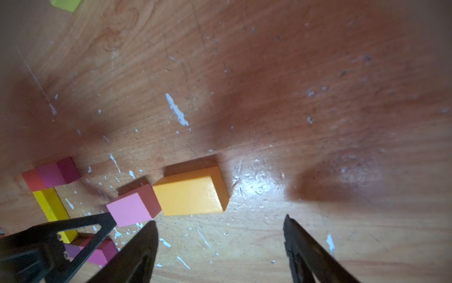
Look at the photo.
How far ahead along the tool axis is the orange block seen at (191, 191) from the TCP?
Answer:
1.2 in
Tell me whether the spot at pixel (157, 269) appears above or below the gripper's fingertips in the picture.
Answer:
Below
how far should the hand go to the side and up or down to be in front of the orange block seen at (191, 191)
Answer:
Left 1.0 in; up 0.0 in
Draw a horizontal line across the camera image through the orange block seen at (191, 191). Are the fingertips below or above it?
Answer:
Below
